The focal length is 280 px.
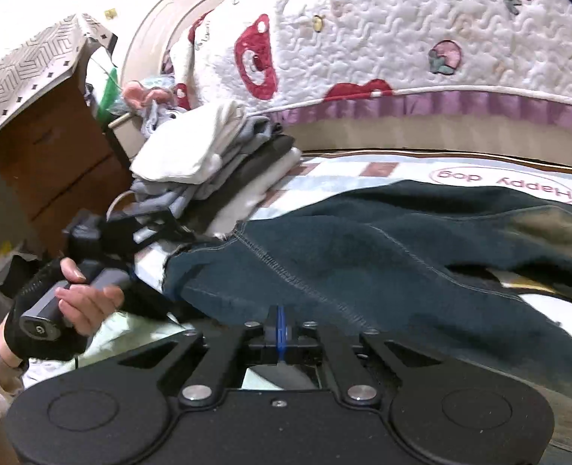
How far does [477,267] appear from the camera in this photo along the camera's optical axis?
0.261 meters

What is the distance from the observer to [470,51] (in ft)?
1.111

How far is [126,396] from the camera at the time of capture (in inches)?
1.86

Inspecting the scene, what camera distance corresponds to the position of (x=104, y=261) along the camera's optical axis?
26.1cm

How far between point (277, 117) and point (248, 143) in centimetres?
20.7

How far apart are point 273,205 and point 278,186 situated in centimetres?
8.8

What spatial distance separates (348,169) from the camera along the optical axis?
0.595 metres

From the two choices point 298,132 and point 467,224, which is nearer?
point 467,224

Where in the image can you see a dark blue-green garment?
[357,259]

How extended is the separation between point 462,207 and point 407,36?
35.5cm

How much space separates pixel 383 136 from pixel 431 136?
0.123m

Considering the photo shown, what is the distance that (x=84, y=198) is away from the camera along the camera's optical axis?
68.2 centimetres

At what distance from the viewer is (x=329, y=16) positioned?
0.476m

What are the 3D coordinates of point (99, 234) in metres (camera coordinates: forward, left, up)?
(0.263, 0.207, 0.000)

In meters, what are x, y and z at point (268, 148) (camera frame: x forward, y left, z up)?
(0.611, 0.039, 0.188)

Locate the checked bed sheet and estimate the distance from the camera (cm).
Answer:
[357,169], 58.2 cm

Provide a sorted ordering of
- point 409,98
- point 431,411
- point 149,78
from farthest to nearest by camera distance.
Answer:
point 149,78, point 409,98, point 431,411

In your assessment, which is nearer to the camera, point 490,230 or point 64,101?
point 490,230

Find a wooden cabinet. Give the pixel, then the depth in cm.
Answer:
[50, 146], 57.9 cm

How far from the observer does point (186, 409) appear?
0.048 metres
